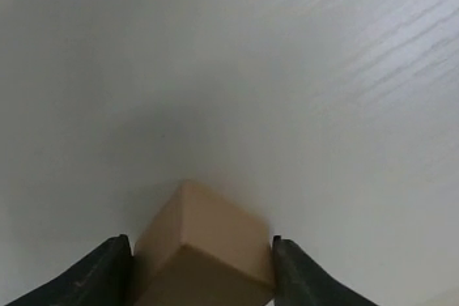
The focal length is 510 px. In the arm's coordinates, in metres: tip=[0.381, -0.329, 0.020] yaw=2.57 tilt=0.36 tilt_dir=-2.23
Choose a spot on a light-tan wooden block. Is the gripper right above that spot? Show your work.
Light-tan wooden block: at (204, 279)
Spot straight below the gripper: (198, 248)
Offset right in the picture ~ 0.001 m
Offset up in the picture ~ 0.004 m
Picture right, in the arm's axes = (cos(yaw), sin(yaw)) = (cos(2.57), sin(2.57)) = (-0.841, 0.541)
Picture up, in the arm's axes = (-sin(yaw), cos(yaw)) = (-0.541, -0.841)
Move = offset right * picture right + offset up * picture up = 0.001 * (-0.841, 0.541) + 0.004 * (-0.541, -0.841) = (-0.003, -0.003) m
Target = tip + move = (0.381, -0.329) + (-0.003, -0.003) = (0.378, -0.332) m
Distance to move = sqrt((-0.003)**2 + (-0.003)**2) = 0.004 m
Lined up (within 0.02 m)? 0.004 < 0.02, so yes
